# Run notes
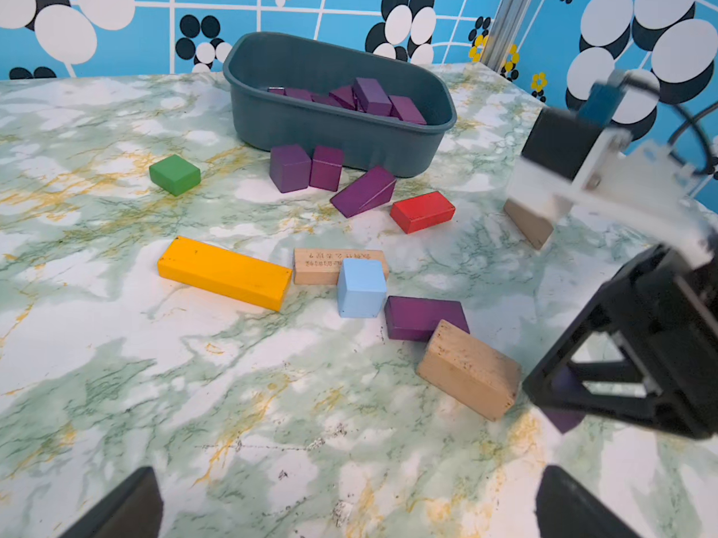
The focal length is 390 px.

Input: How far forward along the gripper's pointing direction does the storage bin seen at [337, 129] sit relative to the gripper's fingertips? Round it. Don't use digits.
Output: Thirty-five centimetres.
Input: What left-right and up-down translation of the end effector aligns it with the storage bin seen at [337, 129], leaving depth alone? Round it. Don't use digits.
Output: Left by zero centimetres; up by three centimetres.
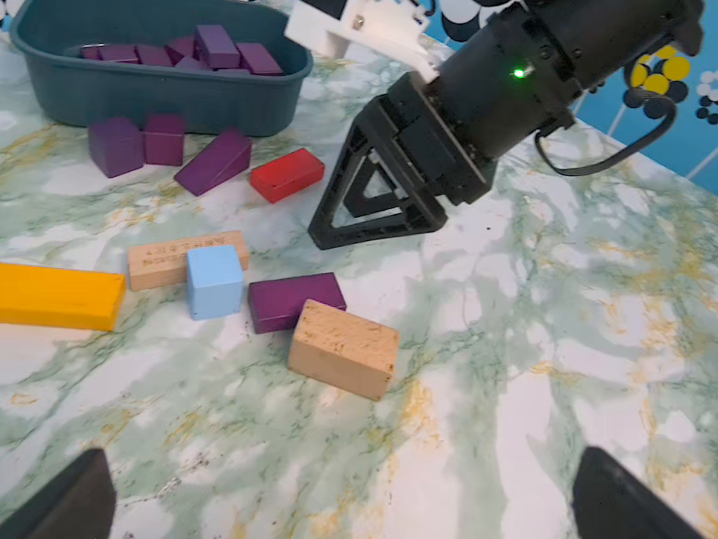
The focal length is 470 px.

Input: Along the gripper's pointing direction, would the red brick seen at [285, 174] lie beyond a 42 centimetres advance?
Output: No.
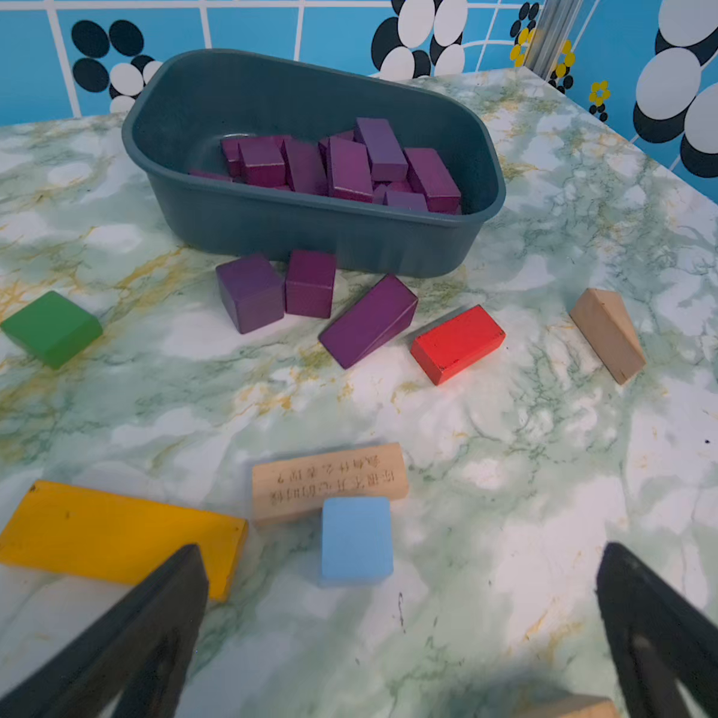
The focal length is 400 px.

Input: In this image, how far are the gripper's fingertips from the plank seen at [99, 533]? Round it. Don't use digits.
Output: Fourteen centimetres.
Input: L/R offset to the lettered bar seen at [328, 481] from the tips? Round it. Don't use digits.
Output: Left by three centimetres.
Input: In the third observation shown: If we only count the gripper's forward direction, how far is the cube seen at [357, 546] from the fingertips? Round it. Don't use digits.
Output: Five centimetres.
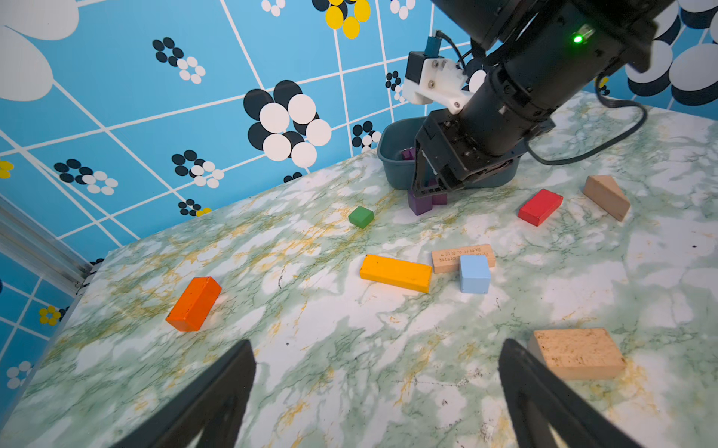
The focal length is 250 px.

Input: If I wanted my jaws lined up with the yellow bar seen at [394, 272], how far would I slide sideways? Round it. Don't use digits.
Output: Right by three centimetres.
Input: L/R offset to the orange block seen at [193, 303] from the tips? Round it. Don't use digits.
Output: Left by twenty-three centimetres.
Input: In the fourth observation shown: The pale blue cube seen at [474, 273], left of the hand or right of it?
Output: Right.
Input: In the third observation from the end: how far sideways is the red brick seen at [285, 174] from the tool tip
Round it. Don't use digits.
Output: Left by four centimetres.
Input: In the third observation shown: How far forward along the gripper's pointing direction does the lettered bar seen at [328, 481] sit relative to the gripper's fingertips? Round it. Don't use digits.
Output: Nine centimetres.
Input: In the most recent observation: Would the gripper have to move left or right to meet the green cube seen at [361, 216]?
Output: Left.
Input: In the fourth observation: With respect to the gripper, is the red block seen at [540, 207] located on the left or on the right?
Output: Right.
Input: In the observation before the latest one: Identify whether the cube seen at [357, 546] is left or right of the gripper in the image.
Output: Left.
